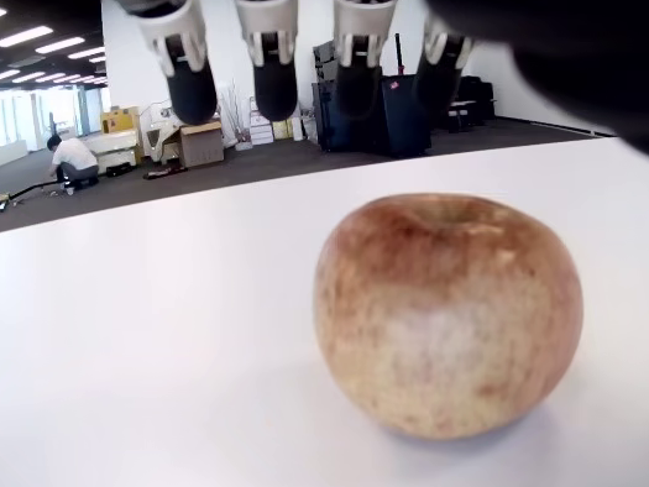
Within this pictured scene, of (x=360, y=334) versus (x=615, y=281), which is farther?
(x=615, y=281)

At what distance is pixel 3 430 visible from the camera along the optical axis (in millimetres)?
169

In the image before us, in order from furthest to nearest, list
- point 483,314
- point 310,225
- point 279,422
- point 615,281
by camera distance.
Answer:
point 310,225, point 615,281, point 279,422, point 483,314

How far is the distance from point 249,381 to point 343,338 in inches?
3.41

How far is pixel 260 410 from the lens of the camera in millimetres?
180

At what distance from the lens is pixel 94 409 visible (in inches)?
7.33

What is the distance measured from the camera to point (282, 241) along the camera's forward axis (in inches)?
15.13

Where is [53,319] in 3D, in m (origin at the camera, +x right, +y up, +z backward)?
(-0.169, -0.046, -0.284)

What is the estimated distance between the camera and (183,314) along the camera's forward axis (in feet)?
0.90

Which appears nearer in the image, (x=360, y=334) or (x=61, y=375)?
(x=360, y=334)

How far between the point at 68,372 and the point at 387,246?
0.18 metres

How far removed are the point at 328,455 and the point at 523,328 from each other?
7.4 centimetres

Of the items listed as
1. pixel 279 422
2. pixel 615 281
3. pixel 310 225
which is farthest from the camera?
pixel 310 225

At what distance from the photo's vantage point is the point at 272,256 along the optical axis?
353 millimetres

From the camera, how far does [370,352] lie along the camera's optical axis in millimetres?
123

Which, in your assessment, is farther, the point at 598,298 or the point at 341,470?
the point at 598,298

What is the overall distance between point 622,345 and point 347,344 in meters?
0.13

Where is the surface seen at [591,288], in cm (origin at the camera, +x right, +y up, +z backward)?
(13.9, -2.3, -24.2)

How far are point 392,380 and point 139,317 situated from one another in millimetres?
195

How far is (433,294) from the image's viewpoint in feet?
0.38

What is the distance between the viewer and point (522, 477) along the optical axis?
127 mm

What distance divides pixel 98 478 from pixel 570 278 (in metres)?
0.16

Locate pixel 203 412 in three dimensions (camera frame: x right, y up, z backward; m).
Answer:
(-0.045, -0.062, -0.181)
